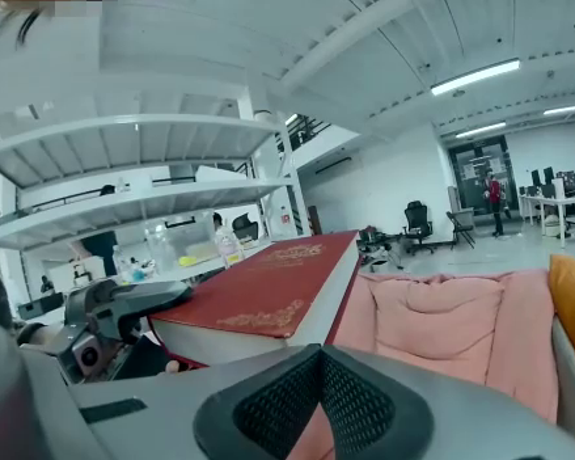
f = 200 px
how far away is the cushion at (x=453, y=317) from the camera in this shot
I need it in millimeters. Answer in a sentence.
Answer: The camera is separated from the cushion at (x=453, y=317) by 363 millimeters.
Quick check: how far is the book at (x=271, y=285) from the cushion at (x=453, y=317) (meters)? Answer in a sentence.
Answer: The straight-line distance between the book at (x=271, y=285) and the cushion at (x=453, y=317) is 0.498 meters.
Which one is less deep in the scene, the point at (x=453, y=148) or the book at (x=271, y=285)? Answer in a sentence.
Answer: The nearer to the camera, of the point at (x=453, y=148) and the book at (x=271, y=285), is the book at (x=271, y=285).
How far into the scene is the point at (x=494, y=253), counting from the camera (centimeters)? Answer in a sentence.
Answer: Seen from the camera, the point at (x=494, y=253) lies at a depth of 217.4 centimeters.
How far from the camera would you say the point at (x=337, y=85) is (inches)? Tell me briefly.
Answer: The depth of the point at (x=337, y=85) is 94.6 inches.
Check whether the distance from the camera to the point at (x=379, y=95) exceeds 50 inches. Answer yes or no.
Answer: yes
